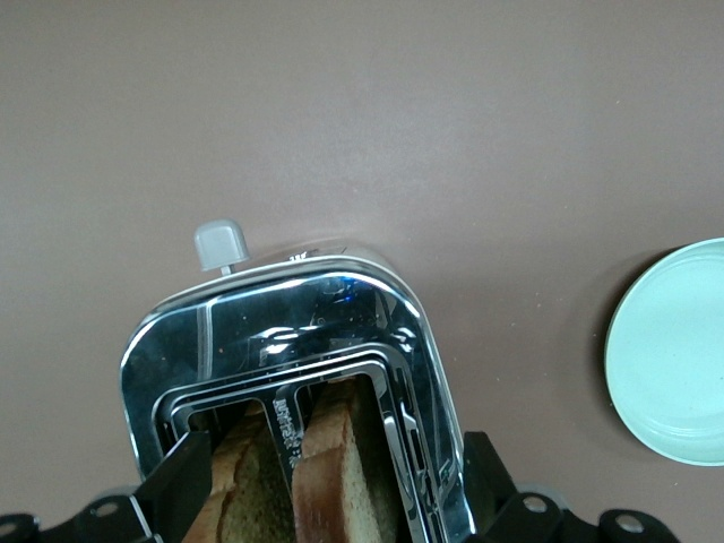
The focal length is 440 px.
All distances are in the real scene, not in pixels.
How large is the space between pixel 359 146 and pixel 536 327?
22.0 cm

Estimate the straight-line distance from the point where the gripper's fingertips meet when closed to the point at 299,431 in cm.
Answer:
4.4

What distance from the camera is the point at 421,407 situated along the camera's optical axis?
202 millimetres

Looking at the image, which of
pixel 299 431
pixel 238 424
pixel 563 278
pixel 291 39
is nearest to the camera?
pixel 299 431

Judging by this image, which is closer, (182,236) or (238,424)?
(238,424)

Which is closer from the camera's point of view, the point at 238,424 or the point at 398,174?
the point at 238,424

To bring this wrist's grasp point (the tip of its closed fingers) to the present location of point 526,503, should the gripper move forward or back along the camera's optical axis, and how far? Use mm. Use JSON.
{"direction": "back", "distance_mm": 60}

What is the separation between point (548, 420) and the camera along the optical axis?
396 mm

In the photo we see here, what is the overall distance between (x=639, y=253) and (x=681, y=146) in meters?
0.097

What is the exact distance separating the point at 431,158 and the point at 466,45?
9.6 cm

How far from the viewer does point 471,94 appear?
0.363 metres

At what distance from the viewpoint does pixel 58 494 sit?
1.292 ft

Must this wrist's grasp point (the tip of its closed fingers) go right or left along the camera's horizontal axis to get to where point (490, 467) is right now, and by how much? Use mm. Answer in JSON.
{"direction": "right", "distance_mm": 46}

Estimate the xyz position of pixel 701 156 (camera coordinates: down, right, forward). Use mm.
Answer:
(-103, 288, 372)

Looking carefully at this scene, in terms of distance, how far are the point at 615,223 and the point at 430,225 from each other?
0.162 m

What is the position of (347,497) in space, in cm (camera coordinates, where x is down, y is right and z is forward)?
(8.9, -0.7, 17.6)

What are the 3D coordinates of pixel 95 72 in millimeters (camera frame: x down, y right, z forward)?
(-167, -221, 356)

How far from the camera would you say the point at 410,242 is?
37.6 centimetres

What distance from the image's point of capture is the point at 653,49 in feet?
1.188

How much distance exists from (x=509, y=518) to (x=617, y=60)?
15.54 inches

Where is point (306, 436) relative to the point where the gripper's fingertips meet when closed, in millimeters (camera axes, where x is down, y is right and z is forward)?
(10, -16, 32)

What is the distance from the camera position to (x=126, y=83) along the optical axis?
35.8 cm

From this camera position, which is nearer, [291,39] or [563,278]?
[291,39]

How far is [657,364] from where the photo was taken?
0.385m

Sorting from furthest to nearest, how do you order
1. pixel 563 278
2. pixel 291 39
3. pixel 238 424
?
pixel 563 278, pixel 291 39, pixel 238 424

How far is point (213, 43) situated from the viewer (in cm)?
35.5

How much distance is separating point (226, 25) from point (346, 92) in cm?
11.1
